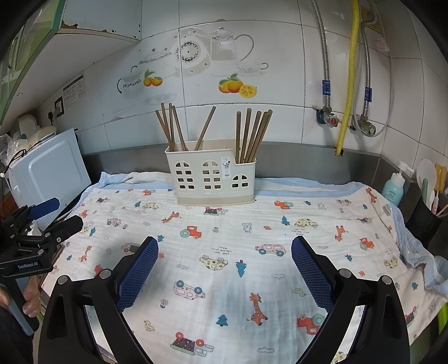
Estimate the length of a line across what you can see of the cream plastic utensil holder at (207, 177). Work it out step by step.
Actual size ≈ 18.6 cm
Edges: (172, 175), (254, 170)
Size in the image = sqrt((254 - 172)^2 + (175 - 170)^2) = 82 px
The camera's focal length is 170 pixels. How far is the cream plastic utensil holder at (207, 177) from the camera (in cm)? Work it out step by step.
Depth = focal length * actual size / size in the image = 170 * 18.6 / 82 = 38.6 cm
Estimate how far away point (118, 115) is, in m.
0.46
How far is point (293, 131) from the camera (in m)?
0.43
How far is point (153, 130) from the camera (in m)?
0.48
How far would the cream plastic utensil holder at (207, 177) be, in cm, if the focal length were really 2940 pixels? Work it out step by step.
Depth = focal length * actual size / size in the image = 2940 * 18.6 / 82 = 666.9 cm
